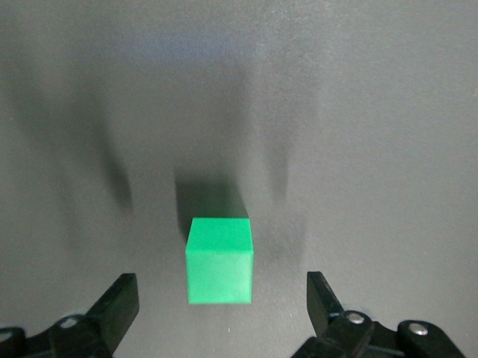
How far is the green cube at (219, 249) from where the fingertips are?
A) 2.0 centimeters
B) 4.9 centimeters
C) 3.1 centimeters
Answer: C)
